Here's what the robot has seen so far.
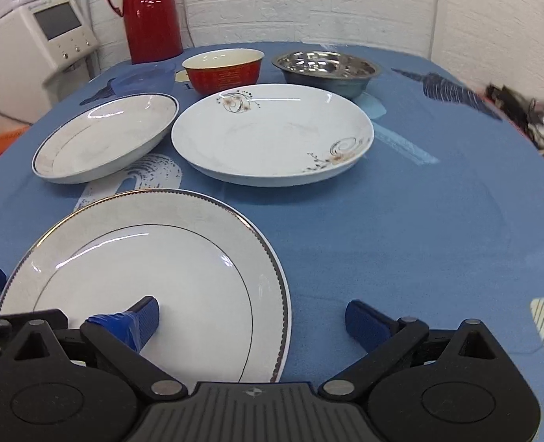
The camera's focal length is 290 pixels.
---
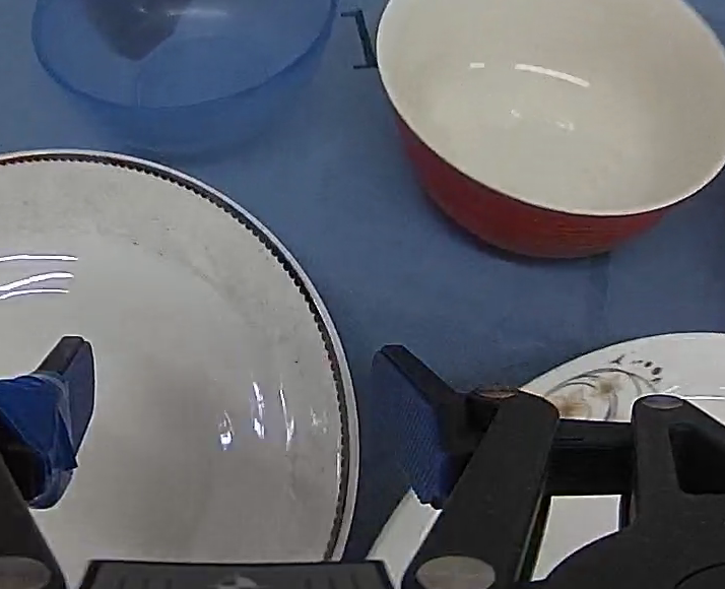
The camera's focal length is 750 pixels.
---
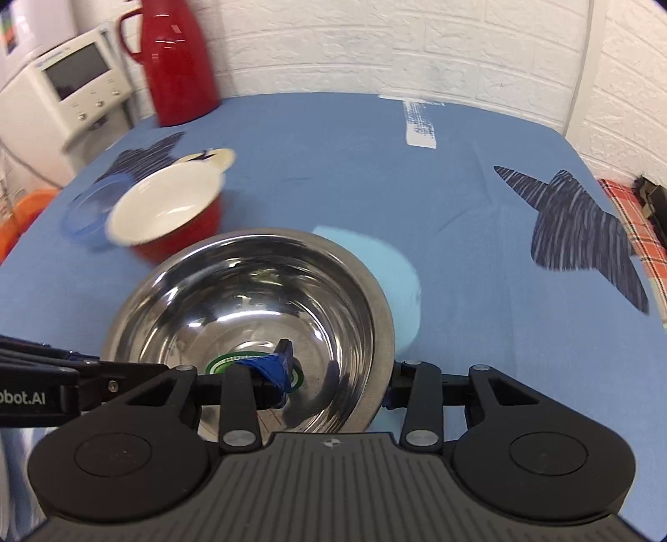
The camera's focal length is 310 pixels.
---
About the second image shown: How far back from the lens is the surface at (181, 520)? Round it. Close to 7 inches.
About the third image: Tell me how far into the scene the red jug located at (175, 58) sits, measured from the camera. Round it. Close to 16 inches.
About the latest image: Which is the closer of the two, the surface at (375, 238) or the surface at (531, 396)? I'd say the surface at (531, 396).
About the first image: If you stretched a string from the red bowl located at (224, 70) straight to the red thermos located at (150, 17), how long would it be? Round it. I'd say 17 inches.
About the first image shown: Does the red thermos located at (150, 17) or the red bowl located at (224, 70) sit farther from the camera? It's the red thermos.
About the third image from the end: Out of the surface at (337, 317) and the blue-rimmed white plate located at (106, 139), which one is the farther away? The blue-rimmed white plate located at (106, 139) sits farther back.
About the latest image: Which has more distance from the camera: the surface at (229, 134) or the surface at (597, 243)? The surface at (229, 134) is deeper.
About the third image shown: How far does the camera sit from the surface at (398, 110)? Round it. 17 inches, roughly.
